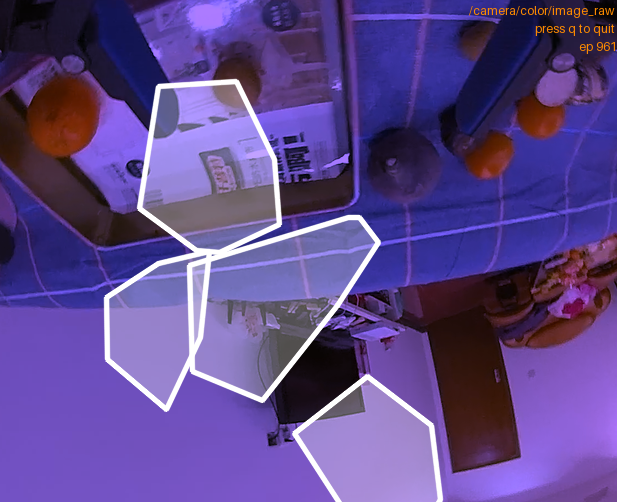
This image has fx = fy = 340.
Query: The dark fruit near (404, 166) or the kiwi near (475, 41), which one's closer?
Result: kiwi
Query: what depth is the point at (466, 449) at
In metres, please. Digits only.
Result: 3.34
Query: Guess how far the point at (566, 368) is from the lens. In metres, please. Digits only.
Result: 2.93
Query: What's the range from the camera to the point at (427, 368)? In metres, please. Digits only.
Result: 3.94
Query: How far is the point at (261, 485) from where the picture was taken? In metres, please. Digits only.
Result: 1.25
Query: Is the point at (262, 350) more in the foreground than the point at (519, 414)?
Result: yes
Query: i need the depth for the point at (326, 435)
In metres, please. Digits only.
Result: 1.78
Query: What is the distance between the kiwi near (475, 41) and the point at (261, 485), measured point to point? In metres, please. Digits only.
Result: 1.65
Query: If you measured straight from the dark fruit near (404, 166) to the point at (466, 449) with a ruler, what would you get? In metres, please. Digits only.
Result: 4.47
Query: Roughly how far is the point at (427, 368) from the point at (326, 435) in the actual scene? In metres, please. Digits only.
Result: 2.61
